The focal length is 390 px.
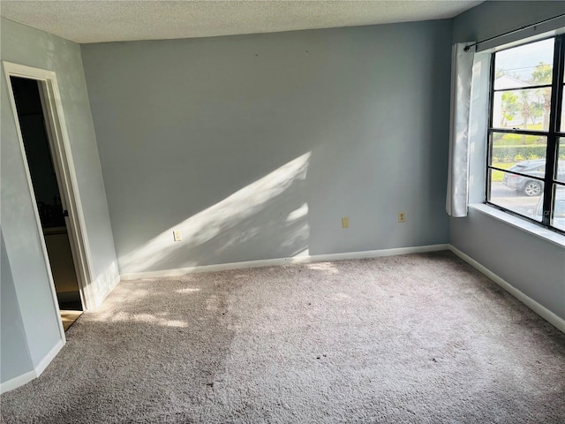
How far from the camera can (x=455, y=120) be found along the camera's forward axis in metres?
3.56

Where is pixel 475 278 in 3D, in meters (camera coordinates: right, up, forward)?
(1.74, -0.60, 3.52)

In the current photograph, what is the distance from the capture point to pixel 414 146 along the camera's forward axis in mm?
3969

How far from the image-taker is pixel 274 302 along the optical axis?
335cm

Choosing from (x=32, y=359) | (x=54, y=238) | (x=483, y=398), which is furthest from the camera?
(x=54, y=238)

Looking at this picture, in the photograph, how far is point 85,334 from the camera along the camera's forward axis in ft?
9.97

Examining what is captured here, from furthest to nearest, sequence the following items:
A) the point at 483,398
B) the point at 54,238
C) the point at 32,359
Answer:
1. the point at 54,238
2. the point at 32,359
3. the point at 483,398

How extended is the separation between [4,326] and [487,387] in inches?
111

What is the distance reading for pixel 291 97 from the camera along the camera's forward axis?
379 centimetres

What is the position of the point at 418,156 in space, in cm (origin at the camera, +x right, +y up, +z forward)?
(138, 56, 399)

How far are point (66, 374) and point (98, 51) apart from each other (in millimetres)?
2748

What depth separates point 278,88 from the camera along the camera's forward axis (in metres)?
3.76

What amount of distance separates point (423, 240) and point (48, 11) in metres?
3.82

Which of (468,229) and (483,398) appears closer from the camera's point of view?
(483,398)

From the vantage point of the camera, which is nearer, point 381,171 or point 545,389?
point 545,389

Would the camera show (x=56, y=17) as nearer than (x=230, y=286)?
Yes

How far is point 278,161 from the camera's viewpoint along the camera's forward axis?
3.91m

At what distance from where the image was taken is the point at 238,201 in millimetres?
3967

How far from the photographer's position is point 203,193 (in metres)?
3.93

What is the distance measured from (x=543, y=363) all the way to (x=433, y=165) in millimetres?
2174

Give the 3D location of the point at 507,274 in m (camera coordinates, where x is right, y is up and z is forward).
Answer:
(1.87, -0.52, 3.26)

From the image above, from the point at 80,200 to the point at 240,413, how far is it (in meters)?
2.28

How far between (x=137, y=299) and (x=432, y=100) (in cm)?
342
